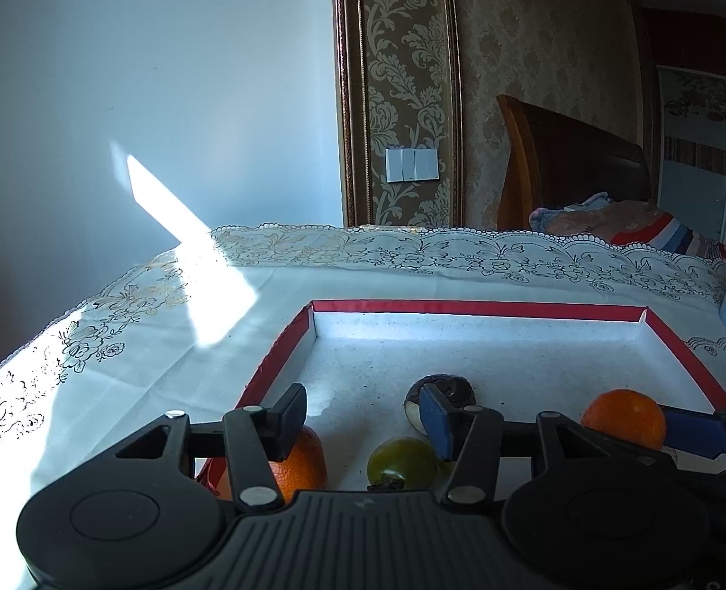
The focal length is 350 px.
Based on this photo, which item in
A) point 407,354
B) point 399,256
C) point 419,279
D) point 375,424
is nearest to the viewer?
point 375,424

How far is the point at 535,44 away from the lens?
106.4 cm

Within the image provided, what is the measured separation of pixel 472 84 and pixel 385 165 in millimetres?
477

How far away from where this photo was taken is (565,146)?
46.65 inches

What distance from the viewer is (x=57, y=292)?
620mm

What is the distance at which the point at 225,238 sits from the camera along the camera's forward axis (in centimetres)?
63.6

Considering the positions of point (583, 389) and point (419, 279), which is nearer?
point (583, 389)

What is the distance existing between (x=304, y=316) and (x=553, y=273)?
338mm

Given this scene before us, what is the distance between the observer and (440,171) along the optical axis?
38.13 inches

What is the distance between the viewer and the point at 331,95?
74.4 cm

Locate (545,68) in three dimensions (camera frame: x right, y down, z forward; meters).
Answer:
(0.767, -0.964, 1.130)

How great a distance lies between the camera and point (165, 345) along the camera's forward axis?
29.6 cm

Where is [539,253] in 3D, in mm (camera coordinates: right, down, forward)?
(271, -66, 498)

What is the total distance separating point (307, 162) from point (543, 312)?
69.1cm

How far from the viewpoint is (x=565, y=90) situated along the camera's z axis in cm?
123.8

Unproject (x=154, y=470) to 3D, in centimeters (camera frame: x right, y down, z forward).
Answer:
(-4.5, 3.7, 5.9)

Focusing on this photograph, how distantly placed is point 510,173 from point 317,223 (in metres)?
0.718

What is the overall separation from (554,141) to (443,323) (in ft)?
4.131

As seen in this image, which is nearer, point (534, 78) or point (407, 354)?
point (407, 354)

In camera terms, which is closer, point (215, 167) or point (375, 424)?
point (375, 424)

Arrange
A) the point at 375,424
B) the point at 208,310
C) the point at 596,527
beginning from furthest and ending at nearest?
the point at 208,310 → the point at 375,424 → the point at 596,527

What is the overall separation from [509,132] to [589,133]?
0.676 m

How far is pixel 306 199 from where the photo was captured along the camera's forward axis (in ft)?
2.760
